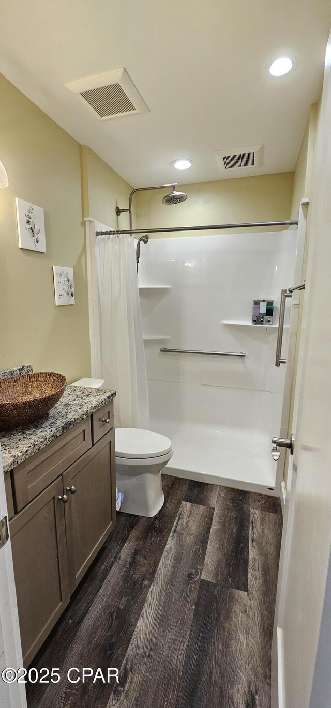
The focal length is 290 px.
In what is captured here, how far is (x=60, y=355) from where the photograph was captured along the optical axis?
73.4 inches

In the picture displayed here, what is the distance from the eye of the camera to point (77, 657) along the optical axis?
116 cm

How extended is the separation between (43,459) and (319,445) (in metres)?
0.93

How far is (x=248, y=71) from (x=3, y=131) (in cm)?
116

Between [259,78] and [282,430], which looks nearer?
[259,78]

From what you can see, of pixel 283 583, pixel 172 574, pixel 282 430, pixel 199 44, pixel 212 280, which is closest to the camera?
pixel 283 583

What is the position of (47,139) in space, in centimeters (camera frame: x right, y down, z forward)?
(-66, -121, 166)

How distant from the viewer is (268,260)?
2.58m

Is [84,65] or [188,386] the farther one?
[188,386]

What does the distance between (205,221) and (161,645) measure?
286cm

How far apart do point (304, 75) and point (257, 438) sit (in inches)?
98.7

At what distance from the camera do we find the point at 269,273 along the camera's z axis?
8.51 ft

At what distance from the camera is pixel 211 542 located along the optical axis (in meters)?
1.71

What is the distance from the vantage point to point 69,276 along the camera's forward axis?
190cm

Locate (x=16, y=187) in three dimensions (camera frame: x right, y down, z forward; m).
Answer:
(-0.74, -0.83, 1.46)

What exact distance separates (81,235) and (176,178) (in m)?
1.12

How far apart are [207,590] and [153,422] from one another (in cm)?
171

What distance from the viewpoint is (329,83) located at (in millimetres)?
639

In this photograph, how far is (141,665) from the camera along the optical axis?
3.74ft

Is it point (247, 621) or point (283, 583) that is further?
point (247, 621)

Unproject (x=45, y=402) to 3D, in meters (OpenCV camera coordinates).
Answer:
(-0.47, 0.19, 1.15)

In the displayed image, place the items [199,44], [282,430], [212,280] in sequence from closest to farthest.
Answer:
[199,44], [282,430], [212,280]

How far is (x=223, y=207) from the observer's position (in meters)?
2.61
